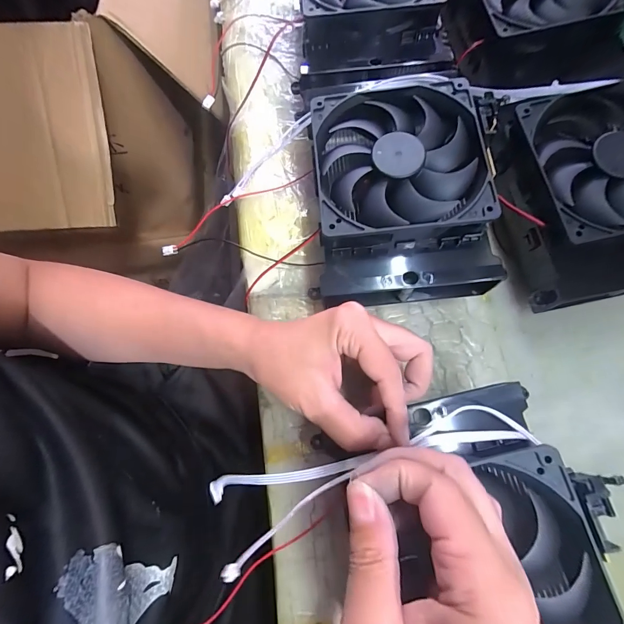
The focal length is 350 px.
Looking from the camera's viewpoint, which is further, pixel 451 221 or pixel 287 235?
pixel 287 235

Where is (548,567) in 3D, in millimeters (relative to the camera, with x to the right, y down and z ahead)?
(128, 138, 189)

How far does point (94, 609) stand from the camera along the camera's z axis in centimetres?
19.5

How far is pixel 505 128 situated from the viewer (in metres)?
0.288

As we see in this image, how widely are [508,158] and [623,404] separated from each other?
8.84 inches

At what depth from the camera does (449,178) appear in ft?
0.820

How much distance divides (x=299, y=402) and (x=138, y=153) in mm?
494

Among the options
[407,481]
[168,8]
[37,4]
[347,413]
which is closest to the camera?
[407,481]

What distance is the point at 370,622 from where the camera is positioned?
0.425 feet

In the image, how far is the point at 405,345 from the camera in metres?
0.226

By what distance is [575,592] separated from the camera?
176 millimetres

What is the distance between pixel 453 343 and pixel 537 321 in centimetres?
7.9

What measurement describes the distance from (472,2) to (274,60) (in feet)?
0.667

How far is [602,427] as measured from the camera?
28.2 cm

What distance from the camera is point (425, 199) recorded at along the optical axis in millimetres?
245

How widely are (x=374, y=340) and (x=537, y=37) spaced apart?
12.38 inches

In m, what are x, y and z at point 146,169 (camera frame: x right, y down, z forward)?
(-0.262, -0.225, 0.552)

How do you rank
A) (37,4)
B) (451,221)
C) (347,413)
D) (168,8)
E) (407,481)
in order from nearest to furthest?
1. (407,481)
2. (347,413)
3. (451,221)
4. (37,4)
5. (168,8)

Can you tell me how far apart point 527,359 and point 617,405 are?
0.256 feet

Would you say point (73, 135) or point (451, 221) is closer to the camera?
point (451, 221)

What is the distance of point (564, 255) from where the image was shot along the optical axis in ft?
0.883

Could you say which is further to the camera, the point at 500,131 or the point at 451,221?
the point at 500,131

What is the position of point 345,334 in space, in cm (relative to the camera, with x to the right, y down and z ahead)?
(2.0, 1.4, 20.8)
